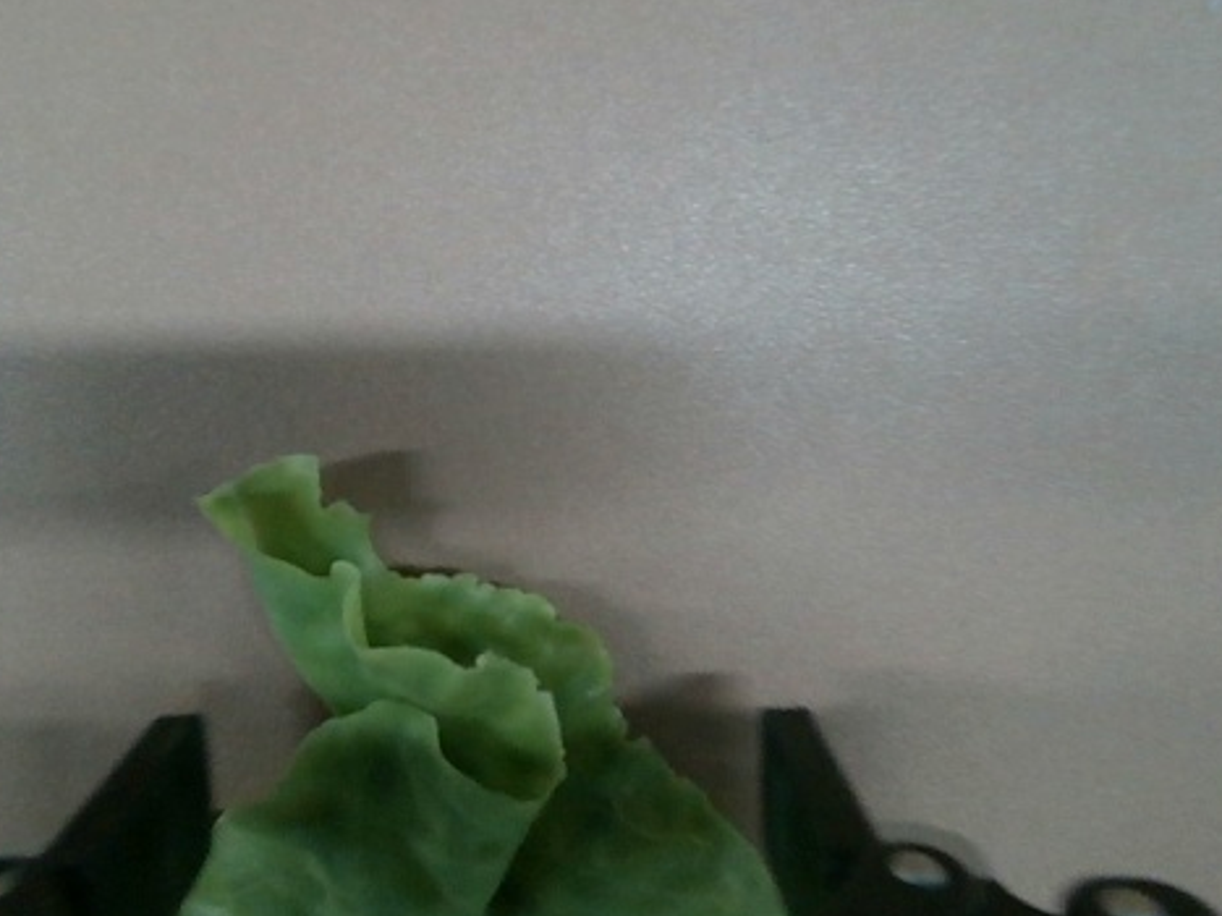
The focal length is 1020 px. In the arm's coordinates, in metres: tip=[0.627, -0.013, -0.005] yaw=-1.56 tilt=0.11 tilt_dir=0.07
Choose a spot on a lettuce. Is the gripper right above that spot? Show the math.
Lettuce: pixel (474, 830)
Going straight down, the gripper lands at: (486, 733)
Offset right in the image ≈ 0.000 m
Offset up in the image ≈ 0.000 m
Image right, in the arm's axes = (cos(yaw), sin(yaw)) = (cos(-1.56), sin(-1.56)) = (0.011, -1.000)
Image up, in the arm's axes = (-sin(yaw), cos(yaw)) = (1.000, 0.011)
Move = offset right × image right + offset up × image up = 0.000 × (0.011, -1.000) + 0.000 × (1.000, 0.011) = (0.000, 0.000) m
New position = tip + move = (0.627, -0.013) + (0.000, 0.000) = (0.627, -0.013) m
Distance to move = √(0.000² + 0.000²) = 0.000 m
Lined up (within 0.02 m)? 0.000 < 0.02, so yes
